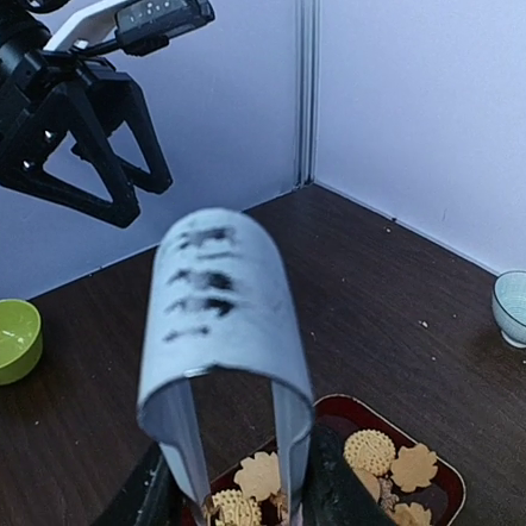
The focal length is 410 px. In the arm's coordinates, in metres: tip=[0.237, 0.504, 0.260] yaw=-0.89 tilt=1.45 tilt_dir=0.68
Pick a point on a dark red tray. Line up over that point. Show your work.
Dark red tray: pixel (344, 413)
Where the gripper would land: below the picture
Gap right in the picture ≈ 0.088 m
Gap up in the picture ≈ 0.163 m
Picture right, in the arm's axes = (cos(yaw), sin(yaw)) = (cos(-0.89), sin(-0.89)) = (0.629, -0.777)
Picture up, in the arm's axes = (-sin(yaw), cos(yaw)) = (0.777, 0.629)
Move = gap right * picture right + gap up * picture up = 0.088 * (0.629, -0.777) + 0.163 * (0.777, 0.629) = (0.182, 0.034) m
New position = tip + move = (0.237, 0.504) + (0.182, 0.034) = (0.419, 0.538) m
Length of the move = sqrt(0.182^2 + 0.034^2) = 0.185 m
Lined up before moving (within 0.02 m)? 0.185 >= 0.02, so no
